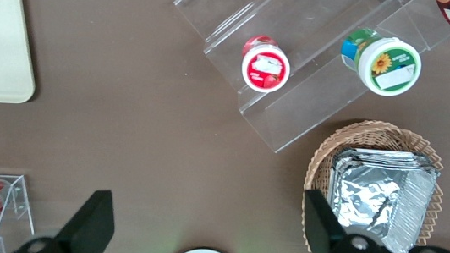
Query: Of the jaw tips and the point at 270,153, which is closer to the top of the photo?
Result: the point at 270,153
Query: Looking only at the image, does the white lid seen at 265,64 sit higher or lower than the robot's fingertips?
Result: higher
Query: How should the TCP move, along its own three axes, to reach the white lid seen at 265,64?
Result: 1.9 inches right; 1.7 inches up; 8.9 inches forward
